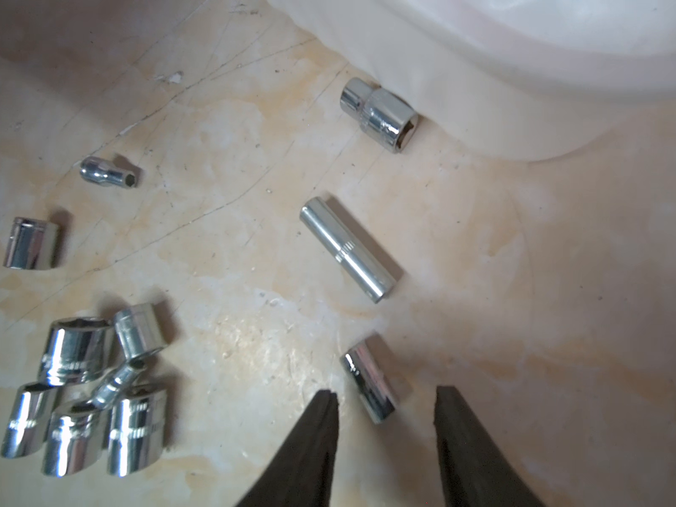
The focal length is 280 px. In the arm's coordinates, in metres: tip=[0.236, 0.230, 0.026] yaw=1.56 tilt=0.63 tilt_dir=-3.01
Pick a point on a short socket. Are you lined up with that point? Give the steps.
Short socket: pixel (372, 380)
Spot straight below the gripper: (386, 399)
Error right in the image ≈ -0.006 m
Error up in the image ≈ 0.006 m
Image right, in the arm's axes = (cos(yaw), sin(yaw)) = (cos(1.56), sin(1.56)) = (0.011, 1.000)
Image up, in the arm's axes = (-sin(yaw), cos(yaw)) = (-1.000, 0.011)
Move = error right × image right + error up × image up = -0.006 × (0.011, 1.000) + 0.006 × (-1.000, 0.011) = (-0.006, -0.006) m
Goal = tip + move = (0.236, 0.230) + (-0.006, -0.006) = (0.230, 0.224) m
Distance to move = √((-0.006)² + (-0.006)²) = 0.008 m
Lined up (within 0.02 m)? 0.008 < 0.02, so yes
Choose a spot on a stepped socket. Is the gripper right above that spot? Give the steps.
Stepped socket: pixel (378, 113)
Spot straight below the gripper: (386, 399)
Error right in the image ≈ -0.002 m
Error up in the image ≈ 0.100 m
Image right, in the arm's axes = (cos(yaw), sin(yaw)) = (cos(1.56), sin(1.56)) = (0.011, 1.000)
Image up, in the arm's axes = (-sin(yaw), cos(yaw)) = (-1.000, 0.011)
Move = error right × image right + error up × image up = -0.002 × (0.011, 1.000) + 0.100 × (-1.000, 0.011) = (-0.100, -0.001) m
Goal = tip + move = (0.236, 0.230) + (-0.100, -0.001) = (0.136, 0.229) m
Distance to move = √((-0.100)² + (-0.001)²) = 0.100 m
Lined up (within 0.02 m)? 0.100 ≥ 0.02, so no
